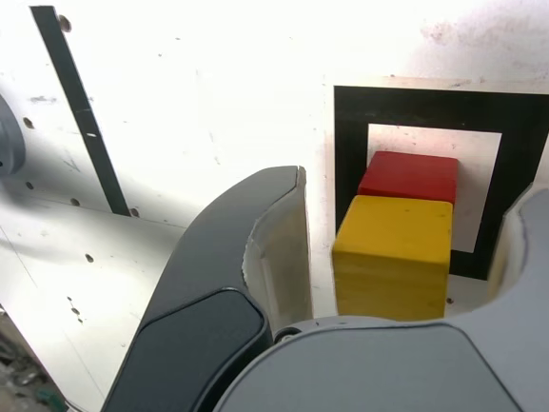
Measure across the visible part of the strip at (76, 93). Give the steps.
Actual span ≈ 15.0 cm
Edges: (41, 5), (125, 215)
Span in the image = √((125 - 41)² + (215 - 5)²) = 226 px
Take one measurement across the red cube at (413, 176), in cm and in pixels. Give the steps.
Actual span ≈ 4.0 cm
Edges: (366, 172), (456, 181)
Span in the image = √((456 - 366)² + (181 - 172)²) = 90 px
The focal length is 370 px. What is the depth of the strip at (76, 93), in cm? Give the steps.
Distance = focal length × actual span / span in the image = 370 × 15.0 / 226 = 24.6 cm
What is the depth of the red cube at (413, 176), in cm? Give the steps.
Distance = focal length × actual span / span in the image = 370 × 4.0 / 90 = 16.4 cm
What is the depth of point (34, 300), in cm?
45.1
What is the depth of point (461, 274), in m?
0.21
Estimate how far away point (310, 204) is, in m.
0.23
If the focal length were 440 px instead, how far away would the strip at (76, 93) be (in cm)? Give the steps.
Distance = focal length × actual span / span in the image = 440 × 15.0 / 226 = 29.2 cm
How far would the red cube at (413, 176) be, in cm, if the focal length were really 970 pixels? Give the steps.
Distance = focal length × actual span / span in the image = 970 × 4.0 / 90 = 43.1 cm
